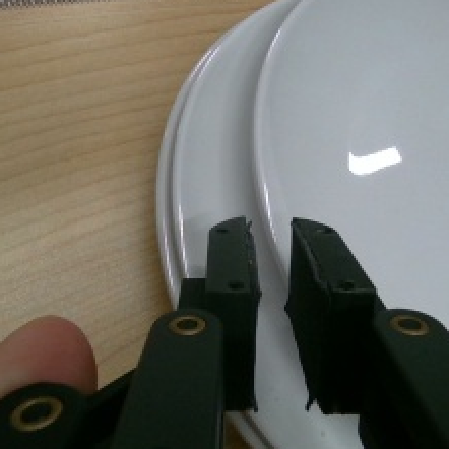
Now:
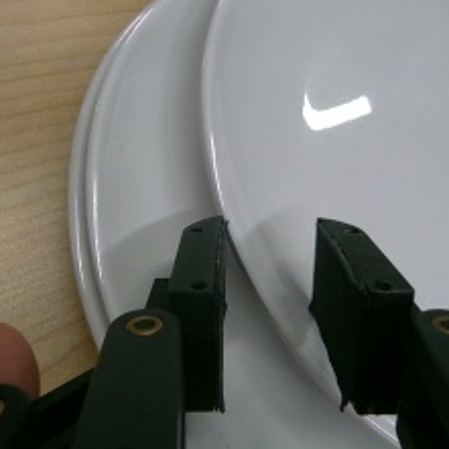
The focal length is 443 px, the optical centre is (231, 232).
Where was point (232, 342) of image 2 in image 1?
hidden
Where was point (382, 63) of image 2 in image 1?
[443, 90]
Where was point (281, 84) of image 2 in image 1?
[350, 112]
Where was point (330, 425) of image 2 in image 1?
hidden
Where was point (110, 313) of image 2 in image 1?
hidden
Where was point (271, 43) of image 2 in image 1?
[340, 75]
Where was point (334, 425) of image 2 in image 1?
hidden
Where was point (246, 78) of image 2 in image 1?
[319, 107]
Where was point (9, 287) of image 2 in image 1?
[121, 289]
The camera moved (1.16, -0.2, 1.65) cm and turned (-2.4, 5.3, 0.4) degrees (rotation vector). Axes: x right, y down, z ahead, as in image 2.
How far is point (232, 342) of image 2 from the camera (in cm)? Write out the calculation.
Same point in image 1: hidden, so can't triangulate
Depth by eye ~ 9.7 cm
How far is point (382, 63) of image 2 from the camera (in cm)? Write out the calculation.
Same point in image 1: (443, 90)
Lens distortion: small
Corrected for the turn = (443, 90) rotated by (2.4, -5.3, -0.4) degrees = (396, 74)
Shift in x = 396 - 382 = 14 px
Pixels from centre = 396 - 231 = 165 px
Depth = (focal length * move right - pixels from centre * move ahead) / shift = (443 * 1.16 - 165 * 1.65) / 14 = (513.88 - 272.25) / 14 = 241.63 / 14 = 17.3 cm
